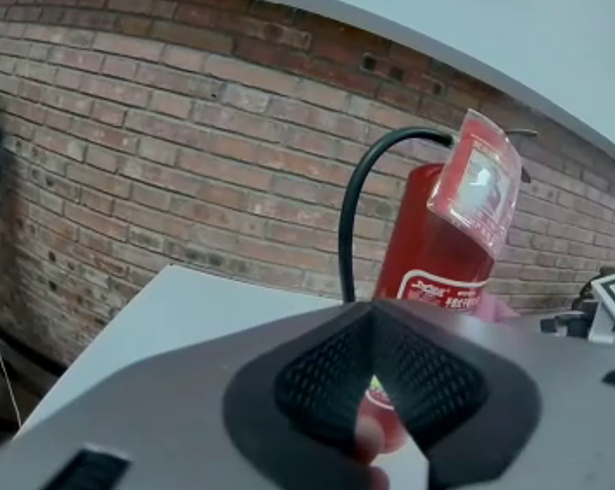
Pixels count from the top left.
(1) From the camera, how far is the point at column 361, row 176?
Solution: approximately 231 millimeters
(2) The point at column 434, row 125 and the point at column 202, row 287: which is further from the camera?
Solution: the point at column 202, row 287
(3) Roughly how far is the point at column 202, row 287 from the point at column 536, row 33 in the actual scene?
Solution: approximately 1058 millimeters
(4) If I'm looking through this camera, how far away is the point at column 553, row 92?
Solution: approximately 391 millimeters
